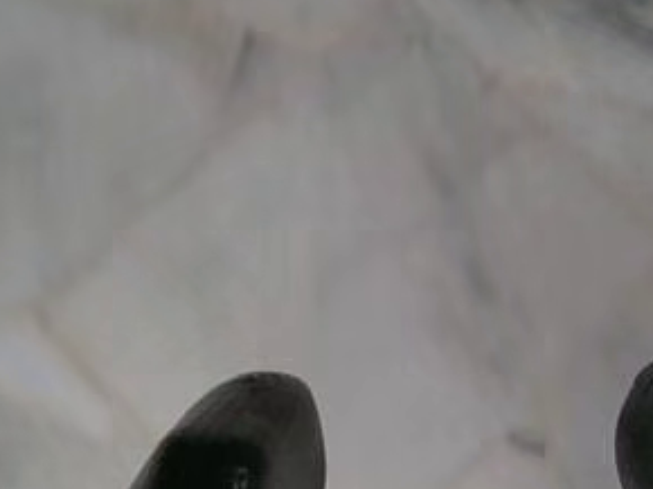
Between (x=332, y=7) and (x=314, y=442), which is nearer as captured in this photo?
(x=314, y=442)

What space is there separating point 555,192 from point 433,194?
0.299ft

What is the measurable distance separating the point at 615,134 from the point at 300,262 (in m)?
0.257

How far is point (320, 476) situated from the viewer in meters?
0.095

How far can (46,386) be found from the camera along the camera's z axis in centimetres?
70.2

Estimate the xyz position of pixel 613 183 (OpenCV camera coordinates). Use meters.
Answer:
(0.216, -0.045, 0.677)

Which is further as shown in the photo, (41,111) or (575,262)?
(41,111)

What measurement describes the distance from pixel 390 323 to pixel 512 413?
0.365ft

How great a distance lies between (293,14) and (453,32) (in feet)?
0.416

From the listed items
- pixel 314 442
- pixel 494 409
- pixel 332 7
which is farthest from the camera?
pixel 332 7

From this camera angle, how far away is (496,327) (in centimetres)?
66.5

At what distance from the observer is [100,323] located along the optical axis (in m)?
0.707

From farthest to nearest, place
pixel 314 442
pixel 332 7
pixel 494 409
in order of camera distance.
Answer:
pixel 332 7, pixel 494 409, pixel 314 442

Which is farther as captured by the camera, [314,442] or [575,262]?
[575,262]

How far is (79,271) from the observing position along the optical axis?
2.356 feet

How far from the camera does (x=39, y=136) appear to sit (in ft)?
2.463

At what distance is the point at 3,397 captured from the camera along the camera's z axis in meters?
0.704

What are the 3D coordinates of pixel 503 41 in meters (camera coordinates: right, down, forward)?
(0.138, -0.156, 0.716)

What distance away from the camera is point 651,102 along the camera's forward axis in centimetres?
68.8

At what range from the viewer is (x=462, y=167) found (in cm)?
69.6

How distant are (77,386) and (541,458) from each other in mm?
349

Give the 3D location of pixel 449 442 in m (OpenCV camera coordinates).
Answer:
(0.089, 0.144, 0.650)

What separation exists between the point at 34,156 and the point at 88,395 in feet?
0.637
